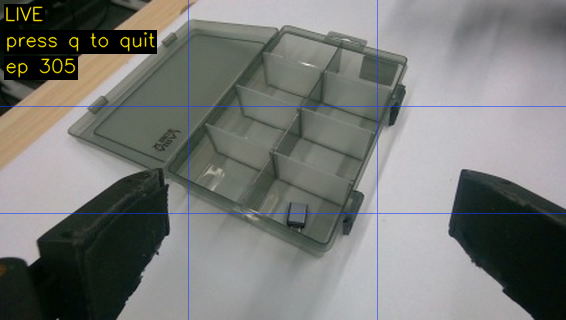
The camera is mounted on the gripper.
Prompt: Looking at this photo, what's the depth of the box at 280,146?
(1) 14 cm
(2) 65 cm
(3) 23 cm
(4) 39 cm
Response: (3) 23 cm

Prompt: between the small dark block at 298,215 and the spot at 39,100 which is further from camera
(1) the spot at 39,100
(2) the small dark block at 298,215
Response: (1) the spot at 39,100

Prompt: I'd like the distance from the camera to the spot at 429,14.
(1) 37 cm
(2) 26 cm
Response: (1) 37 cm

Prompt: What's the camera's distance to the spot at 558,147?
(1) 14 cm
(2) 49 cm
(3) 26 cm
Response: (3) 26 cm

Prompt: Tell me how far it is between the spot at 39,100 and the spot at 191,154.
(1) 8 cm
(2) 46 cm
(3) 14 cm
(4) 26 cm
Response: (4) 26 cm

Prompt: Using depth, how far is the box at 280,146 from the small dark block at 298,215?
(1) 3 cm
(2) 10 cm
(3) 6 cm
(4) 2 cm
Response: (3) 6 cm

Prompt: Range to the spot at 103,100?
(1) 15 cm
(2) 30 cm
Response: (2) 30 cm

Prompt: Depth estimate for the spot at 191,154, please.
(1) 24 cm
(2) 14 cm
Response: (1) 24 cm

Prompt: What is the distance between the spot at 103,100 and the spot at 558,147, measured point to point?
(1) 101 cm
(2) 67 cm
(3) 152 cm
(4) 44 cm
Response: (4) 44 cm

